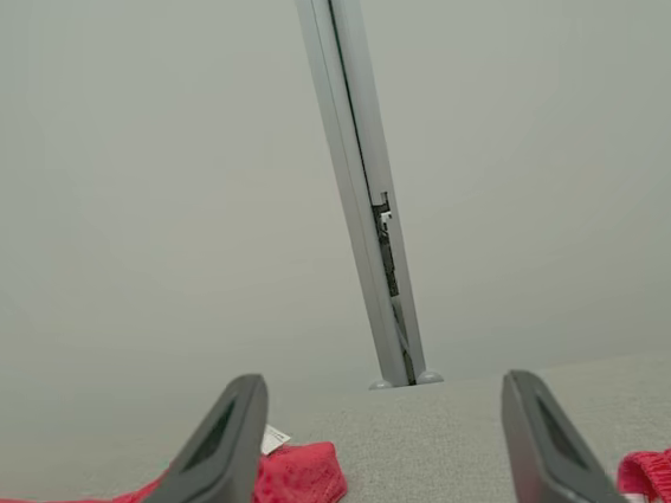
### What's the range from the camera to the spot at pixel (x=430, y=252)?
The depth is 75 cm.

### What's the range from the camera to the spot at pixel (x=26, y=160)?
The depth is 78 cm.

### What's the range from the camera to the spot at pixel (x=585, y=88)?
The depth is 67 cm.

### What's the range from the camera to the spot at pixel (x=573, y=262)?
The depth is 72 cm.

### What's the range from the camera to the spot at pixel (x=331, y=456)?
The depth is 35 cm.

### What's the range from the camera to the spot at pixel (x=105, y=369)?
The depth is 84 cm.

